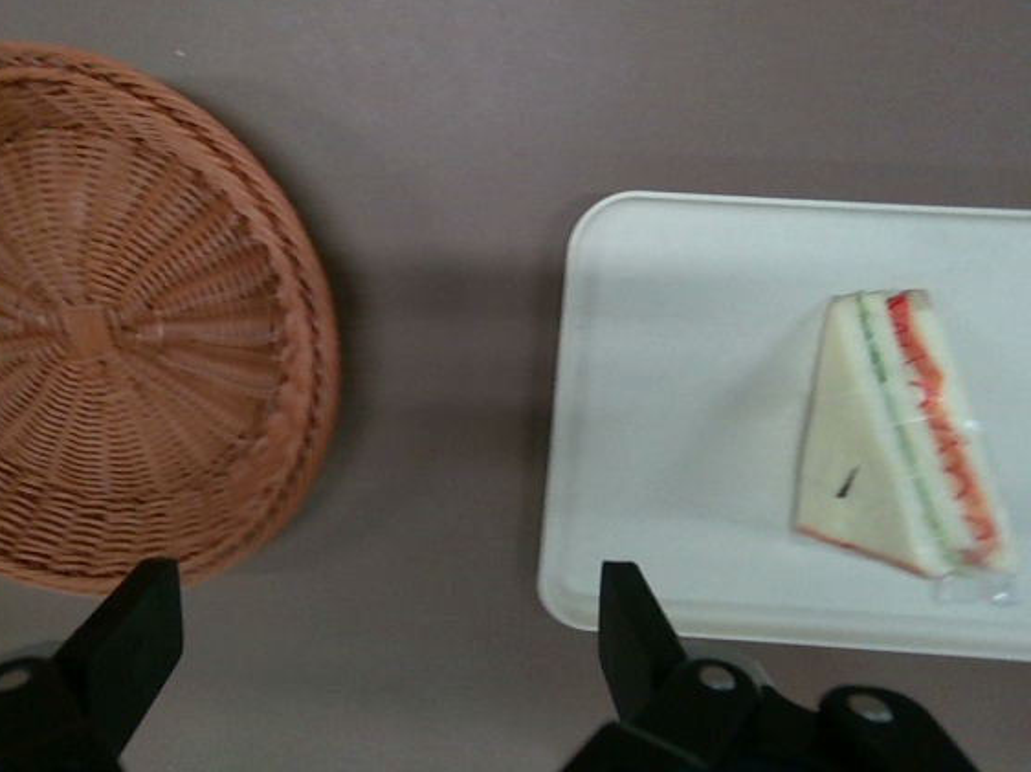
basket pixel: (x=77, y=314)
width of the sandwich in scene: 9 centimetres
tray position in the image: (x=683, y=406)
